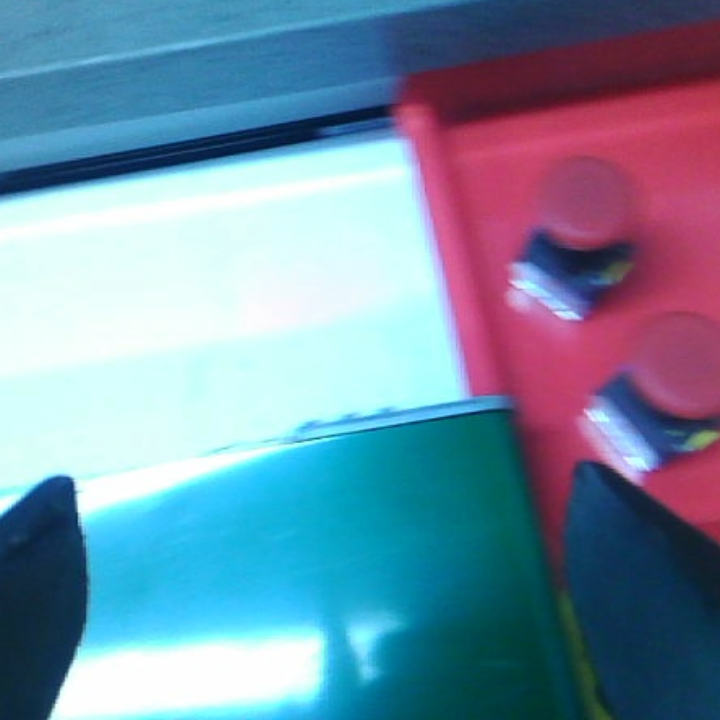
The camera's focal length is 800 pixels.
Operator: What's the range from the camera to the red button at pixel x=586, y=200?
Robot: 30.0 centimetres
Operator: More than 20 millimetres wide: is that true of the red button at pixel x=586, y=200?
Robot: yes
